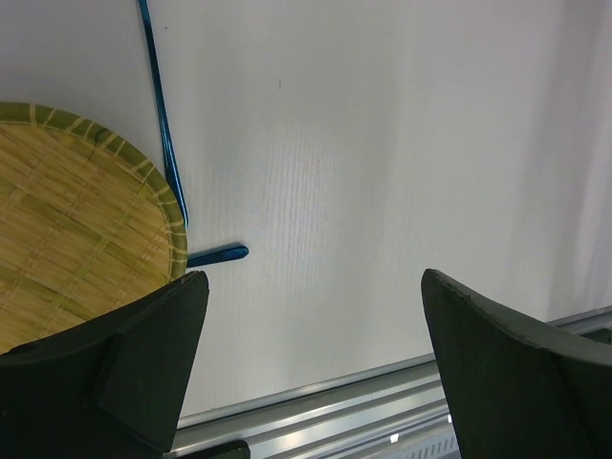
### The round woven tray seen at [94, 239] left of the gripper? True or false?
True.

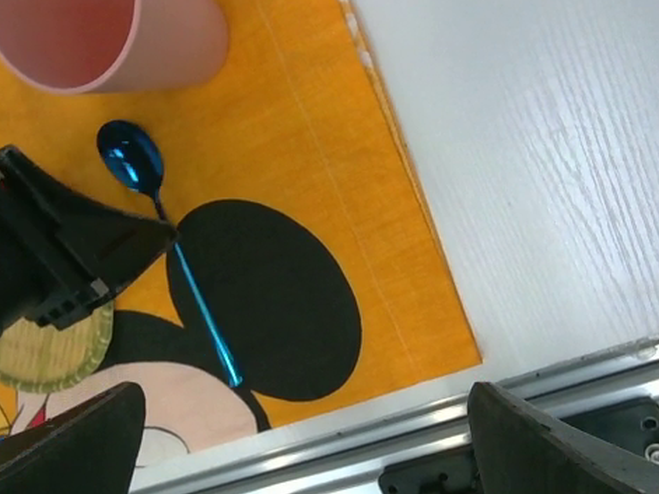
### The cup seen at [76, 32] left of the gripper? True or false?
True.

